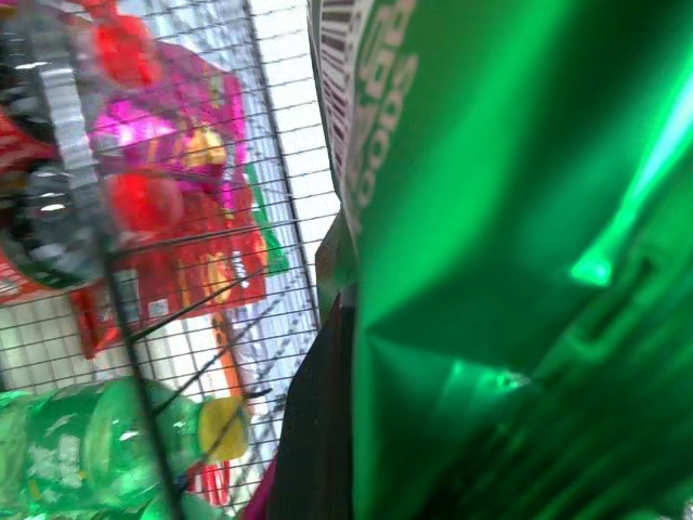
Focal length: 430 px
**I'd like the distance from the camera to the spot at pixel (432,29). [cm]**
About 6.5 centimetres from the camera.

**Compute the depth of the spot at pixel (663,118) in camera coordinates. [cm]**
4.7 centimetres or so.

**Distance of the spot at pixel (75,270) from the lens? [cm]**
Roughly 21.0 centimetres.

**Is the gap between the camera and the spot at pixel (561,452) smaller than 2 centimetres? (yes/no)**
No

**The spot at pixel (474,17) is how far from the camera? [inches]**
Maybe 2.1 inches.

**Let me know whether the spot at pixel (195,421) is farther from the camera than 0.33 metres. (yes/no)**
No

